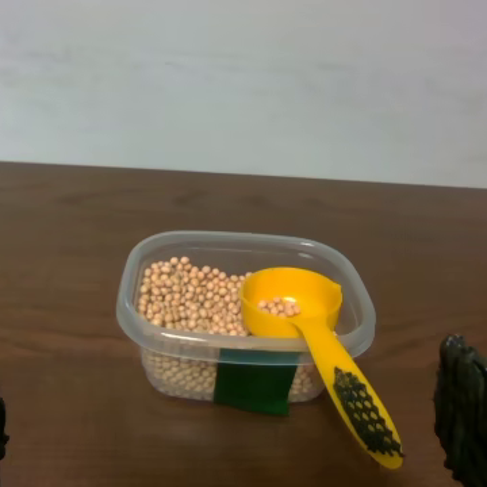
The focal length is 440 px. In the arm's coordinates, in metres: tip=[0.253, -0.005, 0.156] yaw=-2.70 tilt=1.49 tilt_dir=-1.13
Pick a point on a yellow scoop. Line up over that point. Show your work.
Yellow scoop: pixel (294, 284)
Spot straight below the gripper: below the image
Gap right in the image ≈ 0.069 m
Gap up in the image ≈ 0.189 m
Image right, in the arm's axes = (cos(yaw), sin(yaw)) = (cos(-2.70), sin(-2.70)) = (-0.904, -0.427)
Image up, in the arm's axes = (-sin(yaw), cos(yaw)) = (0.427, -0.904)
Move = gap right × image right + gap up × image up = 0.069 × (-0.904, -0.427) + 0.189 × (0.427, -0.904) = (0.018, -0.200) m
New position = tip + move = (0.253, -0.005) + (0.018, -0.200) = (0.271, -0.205) m
Distance to move = √(0.018² + (-0.200)²) = 0.201 m
Lined up to begin with (within 0.02 m)? 0.201 ≥ 0.02, so no
